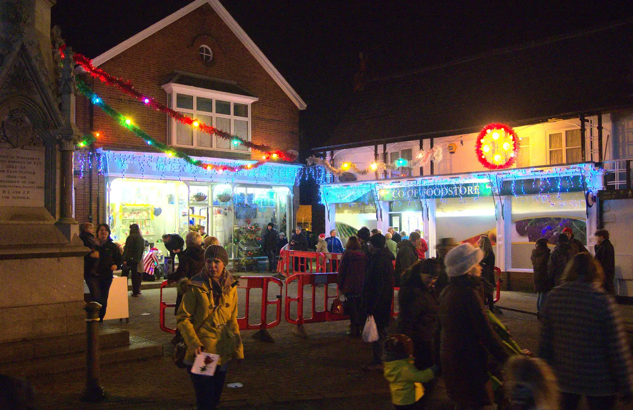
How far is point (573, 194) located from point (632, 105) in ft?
9.61

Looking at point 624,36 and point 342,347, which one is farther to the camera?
point 624,36

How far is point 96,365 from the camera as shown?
6.27 meters

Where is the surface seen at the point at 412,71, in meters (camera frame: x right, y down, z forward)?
(3.98, -5.54, 23.06)

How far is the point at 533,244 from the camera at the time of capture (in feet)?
56.3

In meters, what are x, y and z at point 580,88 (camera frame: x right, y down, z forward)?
(7.84, -3.46, 16.48)

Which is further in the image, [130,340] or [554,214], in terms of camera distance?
[554,214]

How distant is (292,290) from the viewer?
53.2 ft

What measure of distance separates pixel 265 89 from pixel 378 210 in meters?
6.98

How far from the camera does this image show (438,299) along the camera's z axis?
4.90 metres

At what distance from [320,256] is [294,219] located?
8101mm

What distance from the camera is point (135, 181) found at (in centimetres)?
1983

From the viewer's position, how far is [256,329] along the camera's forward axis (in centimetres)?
959

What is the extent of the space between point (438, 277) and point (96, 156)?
15667 millimetres

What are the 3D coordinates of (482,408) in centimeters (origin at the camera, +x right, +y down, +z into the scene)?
(125, 153, 417)

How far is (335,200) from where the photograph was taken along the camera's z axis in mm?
23875

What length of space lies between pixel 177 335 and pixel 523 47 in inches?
663

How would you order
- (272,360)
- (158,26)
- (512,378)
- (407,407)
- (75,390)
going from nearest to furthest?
(512,378), (407,407), (75,390), (272,360), (158,26)

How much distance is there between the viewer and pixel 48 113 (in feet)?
27.1

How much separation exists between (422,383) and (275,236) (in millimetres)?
17103

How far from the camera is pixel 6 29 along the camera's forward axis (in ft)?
26.0

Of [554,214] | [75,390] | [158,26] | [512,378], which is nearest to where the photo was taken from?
[512,378]

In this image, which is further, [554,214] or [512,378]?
[554,214]
